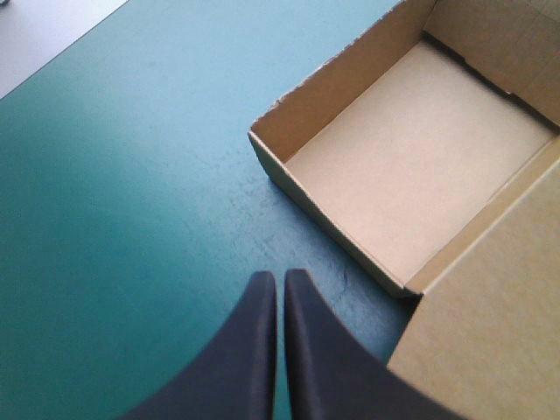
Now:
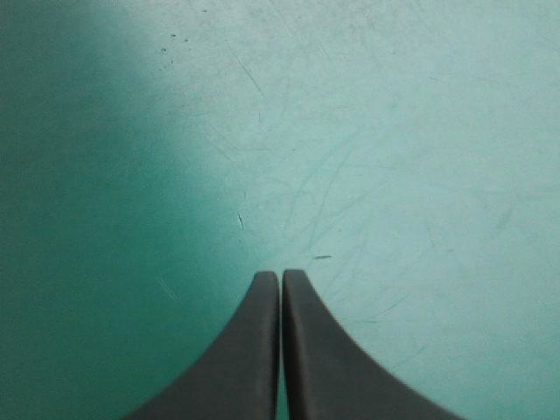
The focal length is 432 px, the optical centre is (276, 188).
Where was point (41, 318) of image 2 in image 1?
out of view
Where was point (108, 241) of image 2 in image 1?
out of view
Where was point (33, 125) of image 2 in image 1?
out of view
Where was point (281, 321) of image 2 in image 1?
on the gripper
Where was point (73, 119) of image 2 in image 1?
out of view
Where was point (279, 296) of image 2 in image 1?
on the gripper
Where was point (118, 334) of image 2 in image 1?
out of view
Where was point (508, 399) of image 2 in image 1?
out of view
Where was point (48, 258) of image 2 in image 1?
out of view
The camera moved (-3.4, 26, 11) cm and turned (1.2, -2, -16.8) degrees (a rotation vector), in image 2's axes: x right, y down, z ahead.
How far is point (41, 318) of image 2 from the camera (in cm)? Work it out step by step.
Match in image 1: out of view, so can't triangulate
Depth by eye ≈ 23.6 cm
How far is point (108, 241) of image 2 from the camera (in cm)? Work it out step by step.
Match in image 1: out of view, so can't triangulate
Depth by eye ≈ 25.0 cm
